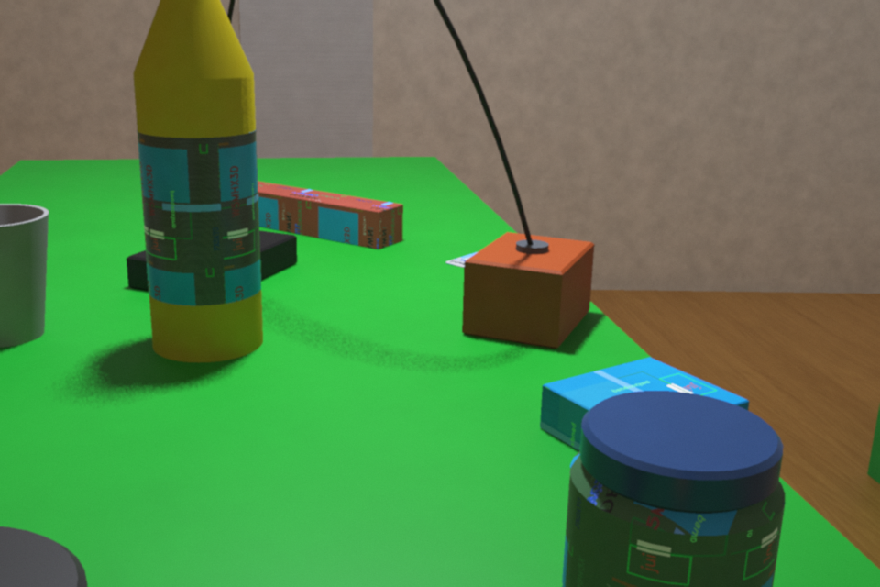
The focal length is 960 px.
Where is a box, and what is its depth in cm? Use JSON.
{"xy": [330, 215], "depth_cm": 95.0}
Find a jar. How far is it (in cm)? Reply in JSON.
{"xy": [673, 494], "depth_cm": 30.5}
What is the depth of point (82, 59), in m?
3.321
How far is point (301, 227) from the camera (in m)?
0.974
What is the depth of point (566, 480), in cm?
49.9
